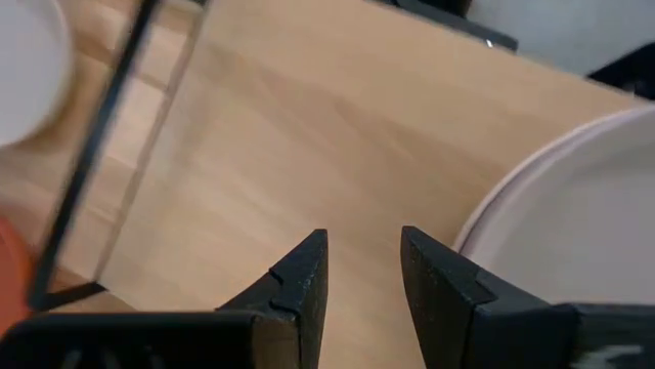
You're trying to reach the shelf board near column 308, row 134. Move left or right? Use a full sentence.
The shelf board near column 308, row 134 lies to the gripper's left.
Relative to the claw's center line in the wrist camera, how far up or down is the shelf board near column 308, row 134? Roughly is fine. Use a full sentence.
The up/down move of the end effector in its own frame that lines it up with the shelf board near column 308, row 134 is 2cm up.
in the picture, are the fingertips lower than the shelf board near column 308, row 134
Yes.
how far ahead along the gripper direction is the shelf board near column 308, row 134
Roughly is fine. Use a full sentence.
In the gripper's forward direction, the gap from the tips to the shelf board near column 308, row 134 measures 7cm.
